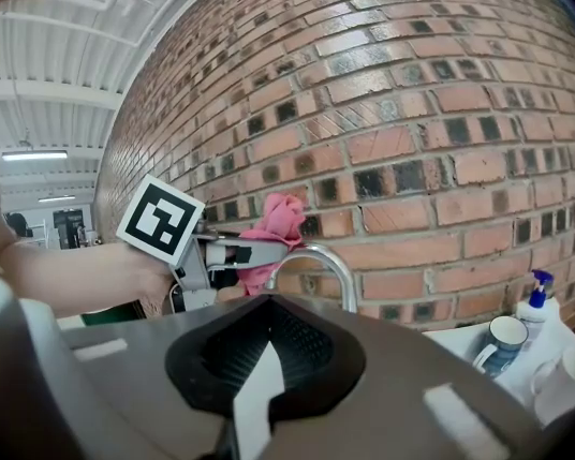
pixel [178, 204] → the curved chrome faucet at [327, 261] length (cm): 19.5
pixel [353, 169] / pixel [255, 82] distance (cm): 31.5
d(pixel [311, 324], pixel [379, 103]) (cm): 33.2
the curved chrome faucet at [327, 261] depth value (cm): 22.5
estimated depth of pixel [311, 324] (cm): 7.2
